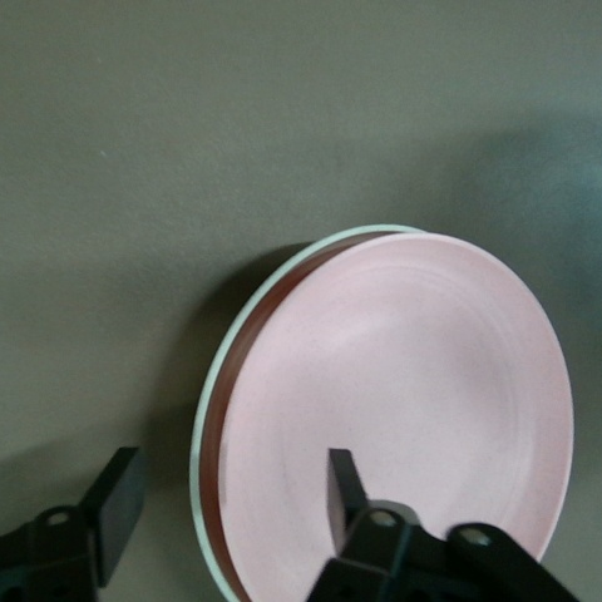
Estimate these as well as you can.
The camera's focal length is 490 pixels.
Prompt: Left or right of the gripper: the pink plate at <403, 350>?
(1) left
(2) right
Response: (2)

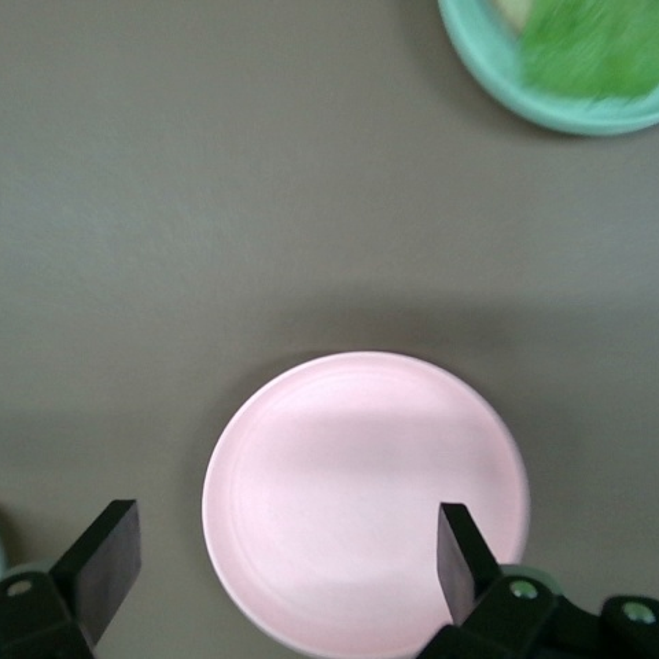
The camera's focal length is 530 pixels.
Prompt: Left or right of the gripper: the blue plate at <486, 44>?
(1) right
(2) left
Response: (1)

